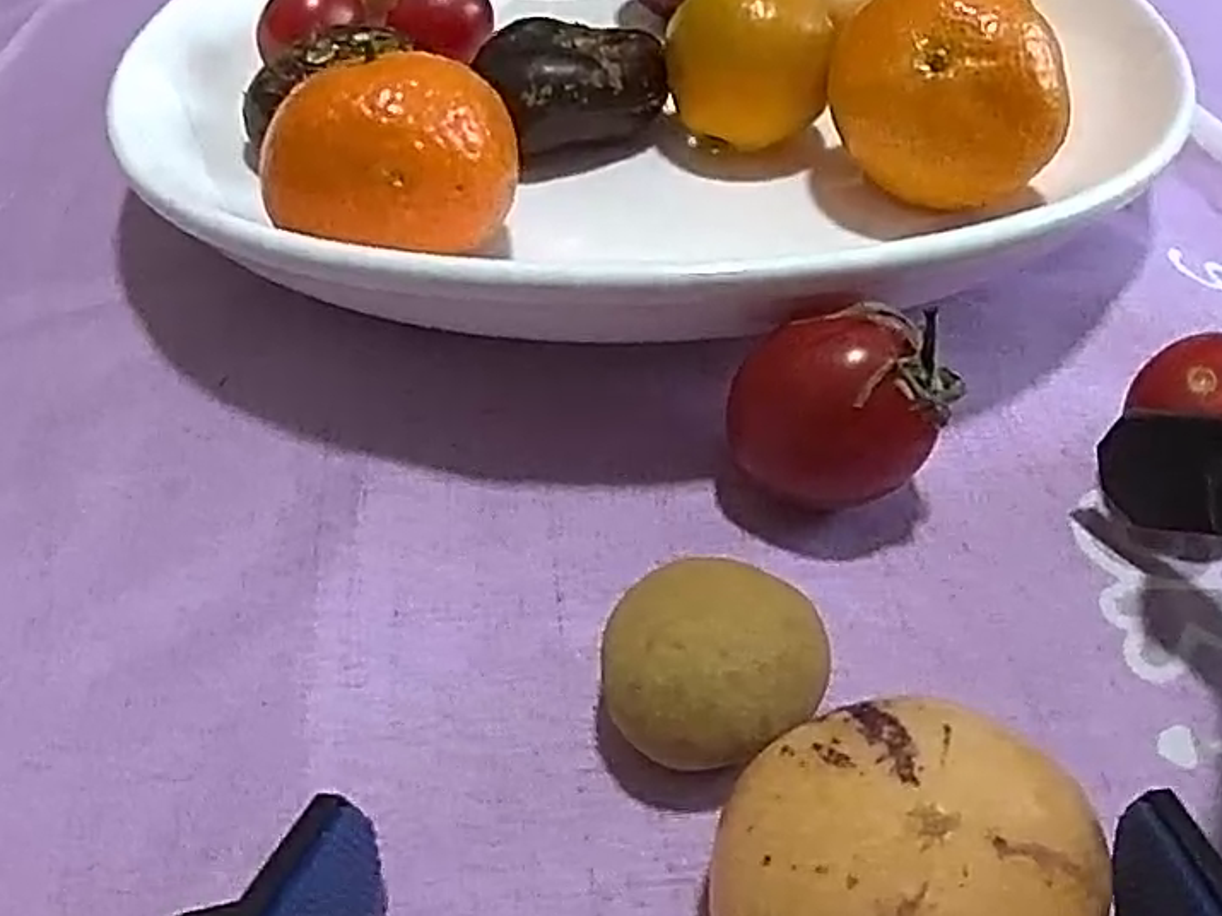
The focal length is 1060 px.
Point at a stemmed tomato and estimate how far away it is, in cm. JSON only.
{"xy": [834, 405], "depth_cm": 14.7}
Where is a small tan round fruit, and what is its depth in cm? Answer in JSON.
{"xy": [715, 662], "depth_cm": 12.4}
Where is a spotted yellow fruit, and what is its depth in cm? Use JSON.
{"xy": [908, 898], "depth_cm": 9.3}
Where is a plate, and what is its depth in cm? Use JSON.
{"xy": [643, 298], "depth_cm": 14.8}
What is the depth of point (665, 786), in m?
0.136
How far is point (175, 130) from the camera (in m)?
0.199
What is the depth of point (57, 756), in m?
0.129
